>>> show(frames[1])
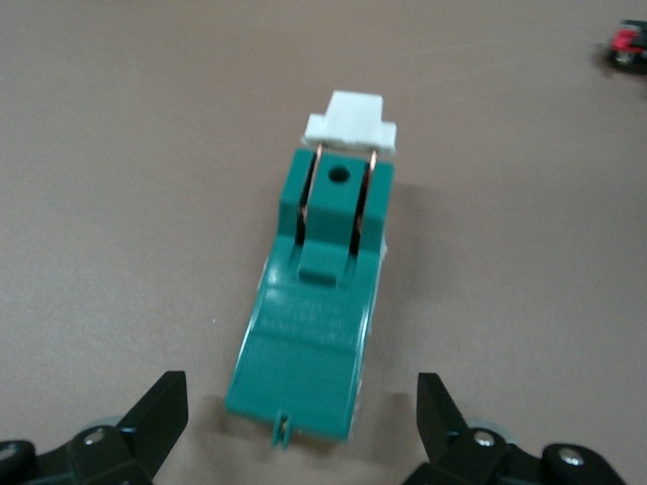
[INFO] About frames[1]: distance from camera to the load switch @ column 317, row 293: 14.7 cm
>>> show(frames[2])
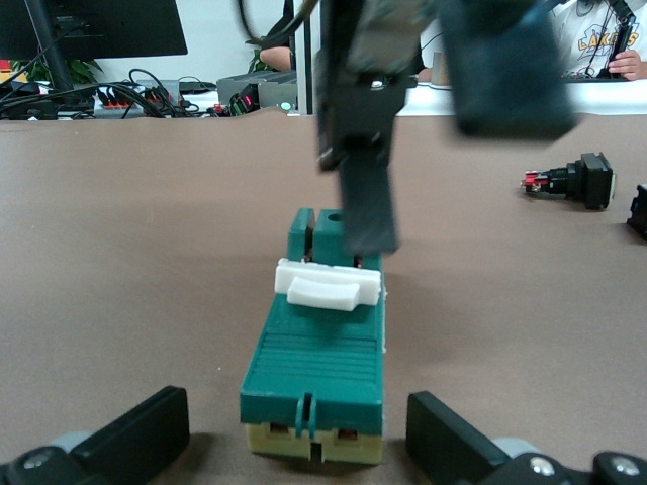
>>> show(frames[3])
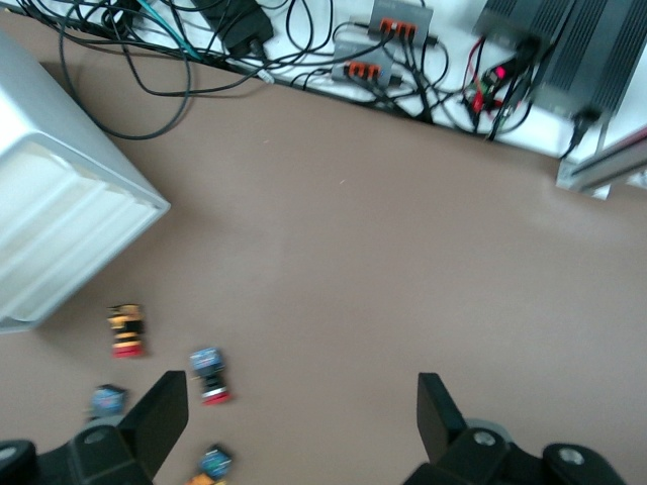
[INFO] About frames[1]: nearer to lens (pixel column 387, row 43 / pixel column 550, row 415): Pixel column 550, row 415
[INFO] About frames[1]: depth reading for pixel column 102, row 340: 17.0 cm
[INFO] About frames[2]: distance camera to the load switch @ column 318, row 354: 12.8 cm
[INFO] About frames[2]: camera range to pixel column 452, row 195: 33.4 cm
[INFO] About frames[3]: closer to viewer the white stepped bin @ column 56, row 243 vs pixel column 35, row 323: The white stepped bin @ column 56, row 243
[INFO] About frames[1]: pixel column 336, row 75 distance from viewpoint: 25.1 cm
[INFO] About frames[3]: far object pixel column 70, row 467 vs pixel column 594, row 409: Pixel column 594, row 409
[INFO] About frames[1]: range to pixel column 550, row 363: 16.4 cm
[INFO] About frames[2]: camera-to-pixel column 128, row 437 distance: 11.2 cm
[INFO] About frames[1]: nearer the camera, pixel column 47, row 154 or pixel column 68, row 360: Pixel column 68, row 360
